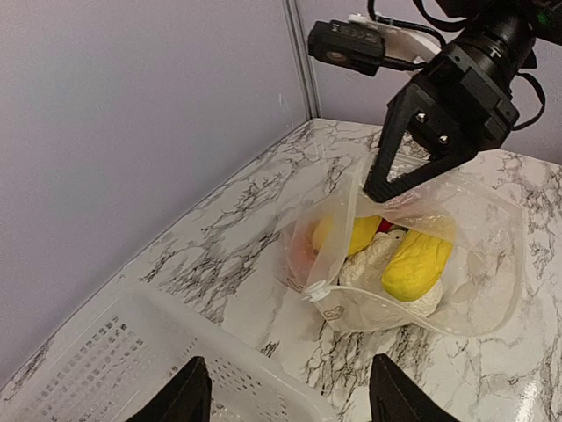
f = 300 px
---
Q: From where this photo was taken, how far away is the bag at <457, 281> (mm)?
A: Roughly 319 millimeters.
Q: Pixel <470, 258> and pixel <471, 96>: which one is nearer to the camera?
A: Pixel <471, 96>.
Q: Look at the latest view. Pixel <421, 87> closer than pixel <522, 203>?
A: Yes.
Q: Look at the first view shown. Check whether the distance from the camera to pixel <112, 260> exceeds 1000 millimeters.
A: No.
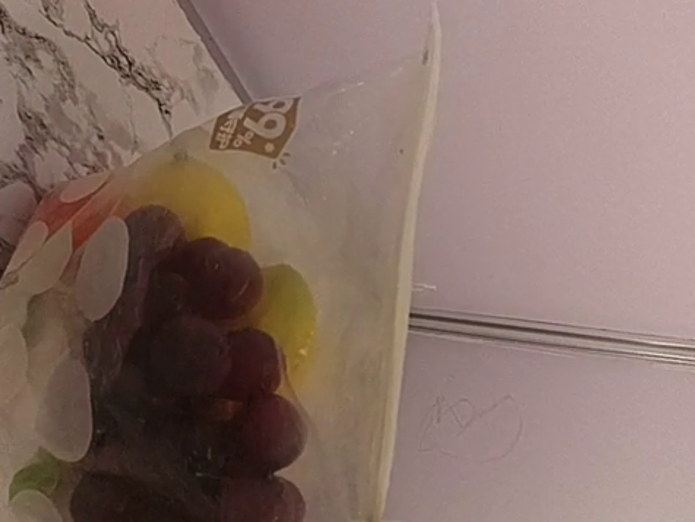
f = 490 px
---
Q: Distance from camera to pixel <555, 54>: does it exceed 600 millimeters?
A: No.
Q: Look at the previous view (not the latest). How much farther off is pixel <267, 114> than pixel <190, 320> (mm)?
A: Roughly 458 millimeters.
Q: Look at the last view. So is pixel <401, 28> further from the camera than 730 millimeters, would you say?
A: No.
